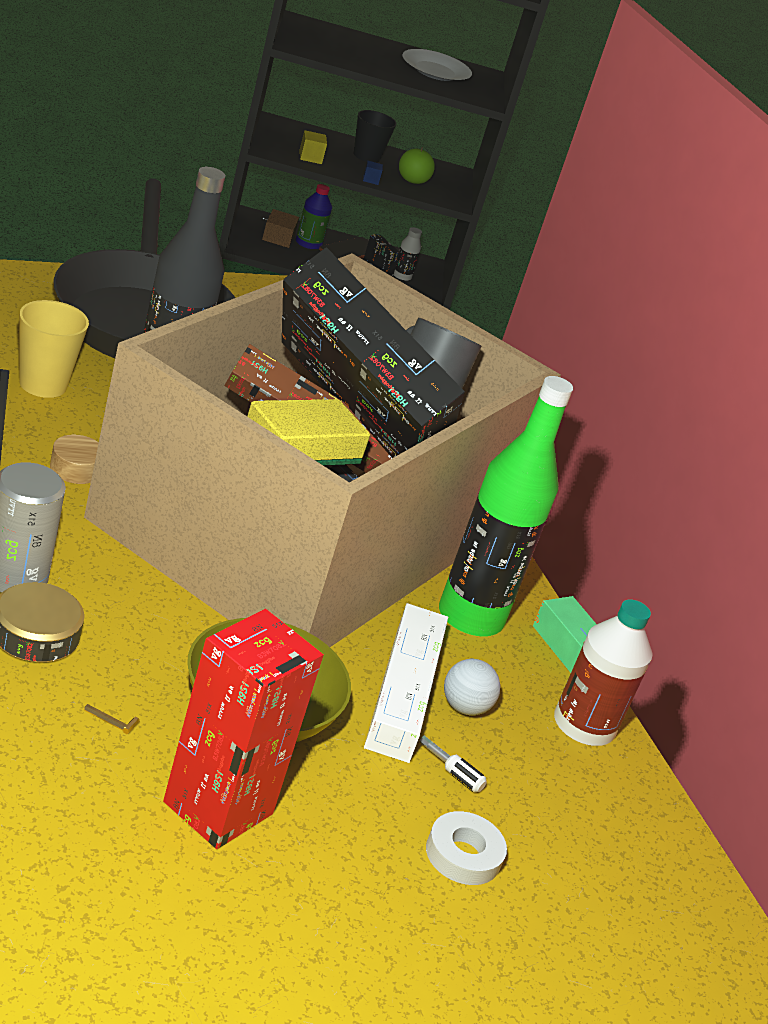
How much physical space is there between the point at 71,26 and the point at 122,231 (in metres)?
1.220

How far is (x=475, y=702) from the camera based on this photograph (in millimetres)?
1629

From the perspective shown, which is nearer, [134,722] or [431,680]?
[134,722]

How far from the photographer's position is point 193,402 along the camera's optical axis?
1.606 metres

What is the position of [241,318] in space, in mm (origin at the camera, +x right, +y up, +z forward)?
(-154, 210, 1781)

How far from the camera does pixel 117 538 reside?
5.707 feet

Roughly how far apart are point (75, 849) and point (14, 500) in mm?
353

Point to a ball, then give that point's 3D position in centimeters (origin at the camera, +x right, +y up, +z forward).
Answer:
[472, 687], at (8.8, -17.4, 162.6)

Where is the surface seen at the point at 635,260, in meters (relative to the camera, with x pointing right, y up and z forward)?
(0.342, 0.342, 2.232)

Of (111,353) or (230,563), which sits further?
(111,353)

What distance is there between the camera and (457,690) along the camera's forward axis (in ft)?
5.350

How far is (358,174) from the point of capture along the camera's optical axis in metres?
3.702

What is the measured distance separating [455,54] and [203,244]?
3.729 m

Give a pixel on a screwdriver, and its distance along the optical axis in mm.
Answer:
[458, 767], 1570 mm

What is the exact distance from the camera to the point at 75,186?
3876 millimetres

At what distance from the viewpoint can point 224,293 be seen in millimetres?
2156

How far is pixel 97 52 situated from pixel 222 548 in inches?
128.60

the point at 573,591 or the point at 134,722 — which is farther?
the point at 573,591

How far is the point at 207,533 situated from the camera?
165.8 cm
